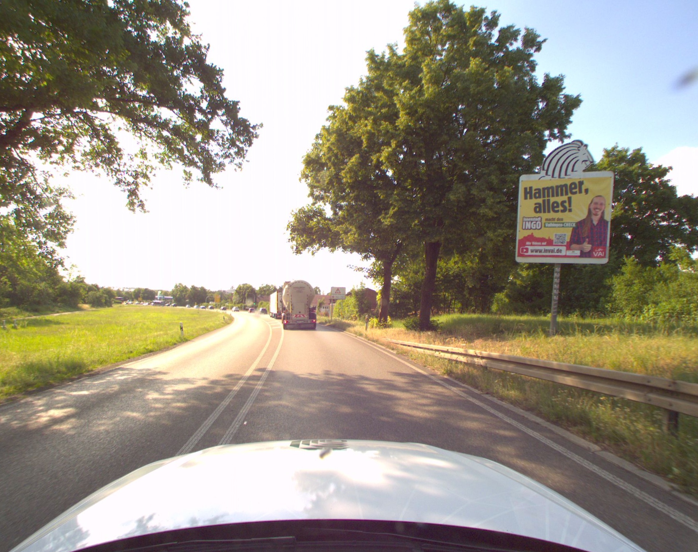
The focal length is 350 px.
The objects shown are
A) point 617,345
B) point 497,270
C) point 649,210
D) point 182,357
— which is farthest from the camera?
point 649,210

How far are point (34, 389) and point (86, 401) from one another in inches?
98.6

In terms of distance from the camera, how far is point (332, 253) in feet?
77.4

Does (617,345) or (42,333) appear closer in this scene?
(617,345)

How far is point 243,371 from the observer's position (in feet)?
27.1

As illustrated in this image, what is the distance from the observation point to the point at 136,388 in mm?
6401

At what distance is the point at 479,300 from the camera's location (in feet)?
106

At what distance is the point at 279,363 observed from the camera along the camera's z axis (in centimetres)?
952

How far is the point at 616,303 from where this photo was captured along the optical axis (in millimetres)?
26817

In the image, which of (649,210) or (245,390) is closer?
(245,390)

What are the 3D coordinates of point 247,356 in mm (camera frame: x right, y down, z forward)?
(-3366, 2606, 10950)

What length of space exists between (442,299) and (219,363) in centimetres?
2607

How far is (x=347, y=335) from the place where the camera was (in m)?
20.3

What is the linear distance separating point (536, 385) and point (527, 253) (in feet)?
21.3

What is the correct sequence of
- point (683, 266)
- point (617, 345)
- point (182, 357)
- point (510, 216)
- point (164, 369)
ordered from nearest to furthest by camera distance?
point (617, 345)
point (164, 369)
point (182, 357)
point (510, 216)
point (683, 266)

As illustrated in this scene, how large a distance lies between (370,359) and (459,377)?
3532 millimetres

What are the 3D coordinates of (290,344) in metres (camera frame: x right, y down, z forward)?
(-2.66, 3.00, 15.03)

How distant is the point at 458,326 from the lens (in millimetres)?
17127

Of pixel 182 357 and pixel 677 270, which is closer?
pixel 182 357

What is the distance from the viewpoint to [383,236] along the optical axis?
1656cm

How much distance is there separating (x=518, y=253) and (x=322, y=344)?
8019mm

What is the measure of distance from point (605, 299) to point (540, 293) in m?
27.8

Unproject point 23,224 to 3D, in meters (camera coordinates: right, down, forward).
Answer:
(-10.75, -1.72, 10.65)
